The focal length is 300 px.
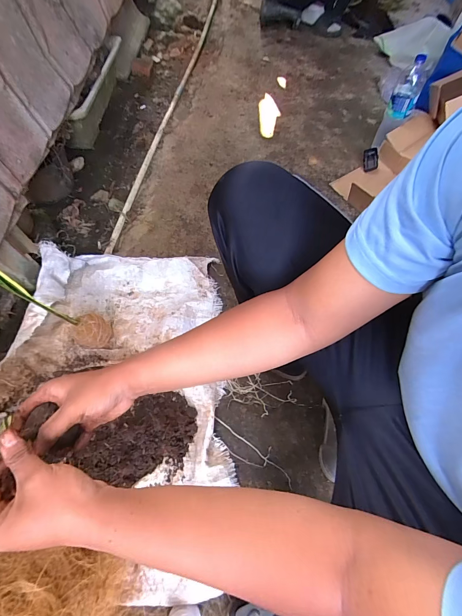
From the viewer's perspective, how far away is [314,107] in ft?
4.04

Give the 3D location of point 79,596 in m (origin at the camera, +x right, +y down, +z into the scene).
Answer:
(-0.235, 0.449, 0.468)

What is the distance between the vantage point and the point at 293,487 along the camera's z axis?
65.4cm

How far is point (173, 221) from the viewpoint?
39.26 inches

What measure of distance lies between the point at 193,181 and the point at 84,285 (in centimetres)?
52.6

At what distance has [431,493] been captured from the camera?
12.69 inches

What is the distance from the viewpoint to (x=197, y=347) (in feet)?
1.28

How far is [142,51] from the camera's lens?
133.3cm

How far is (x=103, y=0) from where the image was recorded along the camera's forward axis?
970mm

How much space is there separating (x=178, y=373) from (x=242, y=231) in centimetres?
21.0

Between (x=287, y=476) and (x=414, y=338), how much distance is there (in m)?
0.48

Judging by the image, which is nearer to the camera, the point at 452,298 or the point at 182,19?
the point at 452,298

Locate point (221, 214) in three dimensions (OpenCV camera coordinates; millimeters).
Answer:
(-13, -127, 407)

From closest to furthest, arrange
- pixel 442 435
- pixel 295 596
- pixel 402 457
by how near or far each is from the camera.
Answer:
pixel 295 596 < pixel 442 435 < pixel 402 457

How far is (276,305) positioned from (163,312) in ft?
1.63

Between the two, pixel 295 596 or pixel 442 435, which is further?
pixel 442 435

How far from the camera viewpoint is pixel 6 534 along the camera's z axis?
0.26 meters

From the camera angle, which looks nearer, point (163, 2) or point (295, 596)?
point (295, 596)

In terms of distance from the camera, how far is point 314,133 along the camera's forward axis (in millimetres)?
1173

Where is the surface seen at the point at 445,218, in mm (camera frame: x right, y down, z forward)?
(173, -72, 242)

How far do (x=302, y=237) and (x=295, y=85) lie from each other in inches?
48.98

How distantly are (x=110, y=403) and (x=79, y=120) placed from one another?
1.01 meters

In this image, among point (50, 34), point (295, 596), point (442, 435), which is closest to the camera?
point (295, 596)
